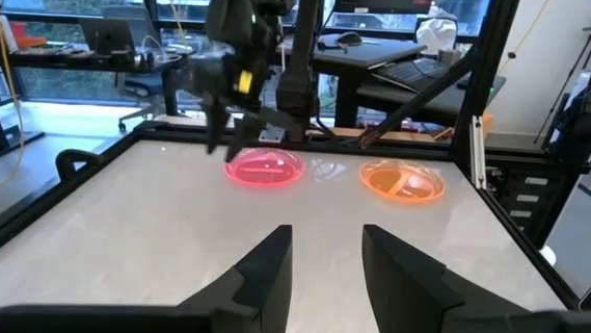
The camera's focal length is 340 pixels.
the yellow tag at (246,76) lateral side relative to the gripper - Left
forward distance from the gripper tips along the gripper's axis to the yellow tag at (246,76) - 36.2 cm
